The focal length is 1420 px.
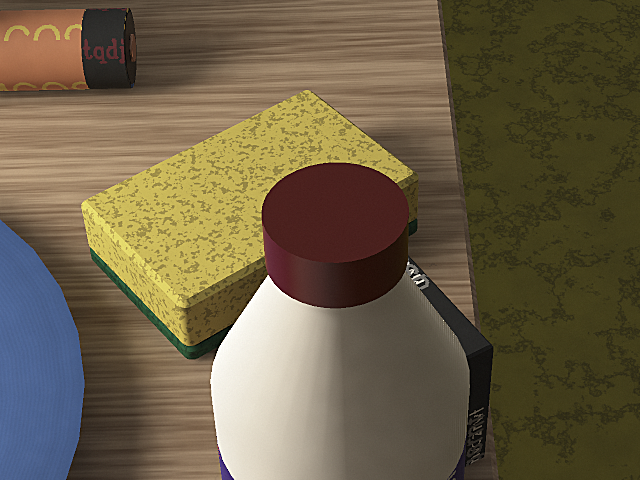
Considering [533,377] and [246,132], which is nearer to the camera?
[246,132]

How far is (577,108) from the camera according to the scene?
6.120ft

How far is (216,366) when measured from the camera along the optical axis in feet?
1.06

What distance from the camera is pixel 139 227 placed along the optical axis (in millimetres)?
489

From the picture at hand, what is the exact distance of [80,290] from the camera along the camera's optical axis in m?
0.51

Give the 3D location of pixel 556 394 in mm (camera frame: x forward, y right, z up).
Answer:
(1518, 254, -166)

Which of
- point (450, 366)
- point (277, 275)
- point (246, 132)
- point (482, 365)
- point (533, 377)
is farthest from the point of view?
point (533, 377)

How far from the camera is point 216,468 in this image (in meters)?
0.45

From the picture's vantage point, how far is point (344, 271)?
10.96 inches

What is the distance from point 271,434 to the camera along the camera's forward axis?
303 mm

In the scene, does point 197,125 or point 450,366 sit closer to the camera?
point 450,366

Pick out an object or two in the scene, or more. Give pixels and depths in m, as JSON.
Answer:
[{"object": "sponge", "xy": [212, 219], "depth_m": 0.491}]

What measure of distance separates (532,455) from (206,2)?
36.53 inches

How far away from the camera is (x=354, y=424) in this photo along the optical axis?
0.977ft

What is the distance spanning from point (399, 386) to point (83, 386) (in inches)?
7.15

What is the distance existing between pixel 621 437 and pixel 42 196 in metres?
1.04

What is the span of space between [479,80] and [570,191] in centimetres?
24.6

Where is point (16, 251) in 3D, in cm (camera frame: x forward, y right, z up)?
(50.1, -10.7, -0.4)
